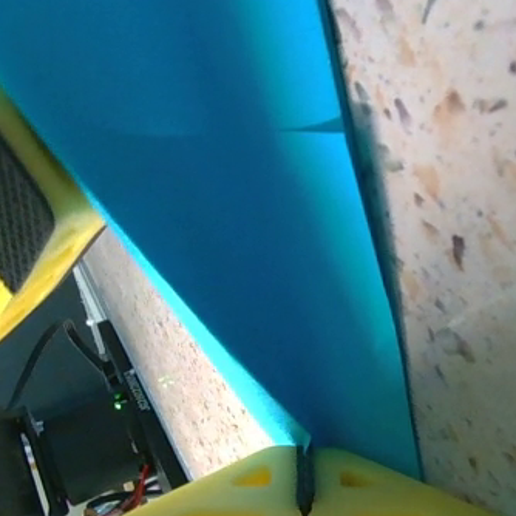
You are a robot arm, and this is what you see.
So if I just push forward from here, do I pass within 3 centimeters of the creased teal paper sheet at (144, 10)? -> No.
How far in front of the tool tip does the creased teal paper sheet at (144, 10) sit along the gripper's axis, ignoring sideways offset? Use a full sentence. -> Moving straight along its axis, the tool tip reaches the level of the creased teal paper sheet at (144, 10) after 1.7 centimeters.
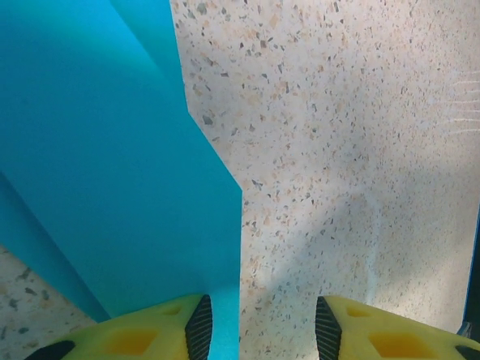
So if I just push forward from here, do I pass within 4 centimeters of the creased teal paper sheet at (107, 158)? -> No.
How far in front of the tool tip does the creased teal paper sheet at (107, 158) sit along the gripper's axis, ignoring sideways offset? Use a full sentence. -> Moving straight along its axis, the tool tip reaches the level of the creased teal paper sheet at (107, 158) after 1.2 centimeters.
